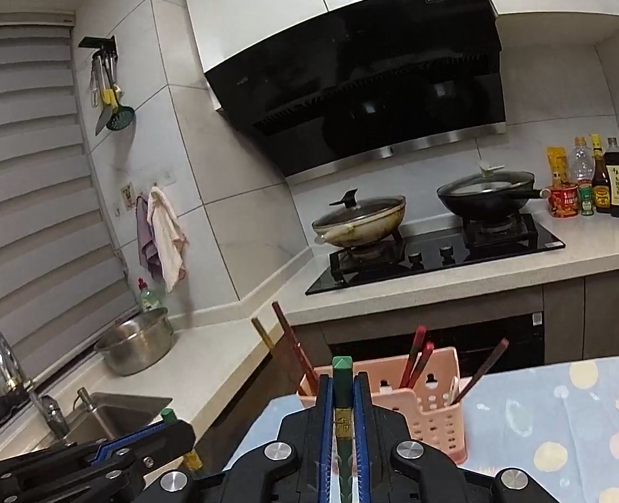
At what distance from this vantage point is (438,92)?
0.990 metres

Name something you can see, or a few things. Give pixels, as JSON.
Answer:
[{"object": "holder", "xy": [424, 404]}]

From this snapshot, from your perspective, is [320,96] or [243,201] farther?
[243,201]

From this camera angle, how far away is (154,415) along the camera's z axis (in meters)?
0.581

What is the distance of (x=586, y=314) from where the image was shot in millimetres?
624

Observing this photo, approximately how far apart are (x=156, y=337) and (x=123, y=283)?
0.359 metres

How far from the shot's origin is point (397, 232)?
3.845ft

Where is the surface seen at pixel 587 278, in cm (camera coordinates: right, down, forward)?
(66.0, 3.9, 60.5)

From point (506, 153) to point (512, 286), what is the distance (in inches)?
26.80

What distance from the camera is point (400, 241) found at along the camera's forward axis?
1.165 m

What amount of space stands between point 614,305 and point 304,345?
87.6cm

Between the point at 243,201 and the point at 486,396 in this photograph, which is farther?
the point at 243,201

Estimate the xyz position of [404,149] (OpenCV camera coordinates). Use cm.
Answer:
(34.4, -39.1, 118.7)

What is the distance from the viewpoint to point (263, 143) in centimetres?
124.9

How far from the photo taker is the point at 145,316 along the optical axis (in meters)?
1.033

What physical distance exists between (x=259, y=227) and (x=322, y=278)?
0.286 metres

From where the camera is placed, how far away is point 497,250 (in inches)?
32.45

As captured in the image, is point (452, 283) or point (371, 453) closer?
point (371, 453)
